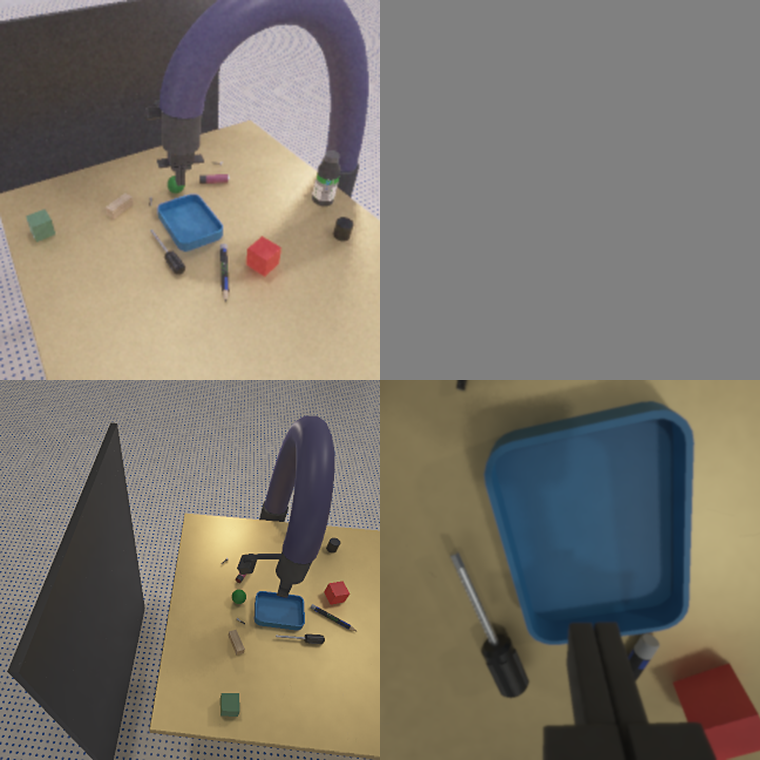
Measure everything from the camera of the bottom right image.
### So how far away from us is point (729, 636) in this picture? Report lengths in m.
0.289 m

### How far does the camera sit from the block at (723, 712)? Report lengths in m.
0.278 m

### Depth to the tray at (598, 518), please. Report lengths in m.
0.223 m

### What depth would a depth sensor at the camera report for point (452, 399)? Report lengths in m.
0.183 m

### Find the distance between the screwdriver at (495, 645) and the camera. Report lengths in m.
0.258 m

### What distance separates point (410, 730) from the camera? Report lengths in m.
0.333 m

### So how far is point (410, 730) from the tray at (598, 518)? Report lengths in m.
0.270 m

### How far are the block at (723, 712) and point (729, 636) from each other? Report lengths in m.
0.053 m

